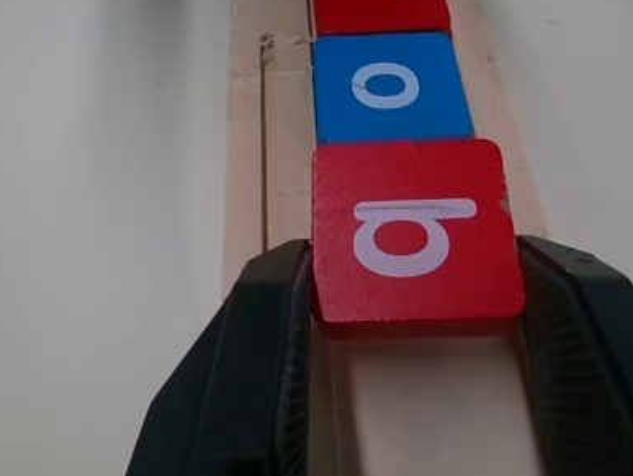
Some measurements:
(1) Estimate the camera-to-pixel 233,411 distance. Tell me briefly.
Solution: Maybe 2.5 inches.
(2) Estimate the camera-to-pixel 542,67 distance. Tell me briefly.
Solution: Maybe 6.0 inches.
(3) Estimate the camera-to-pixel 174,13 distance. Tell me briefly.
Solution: Maybe 6.5 inches.
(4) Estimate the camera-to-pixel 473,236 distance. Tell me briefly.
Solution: Maybe 3.8 inches.
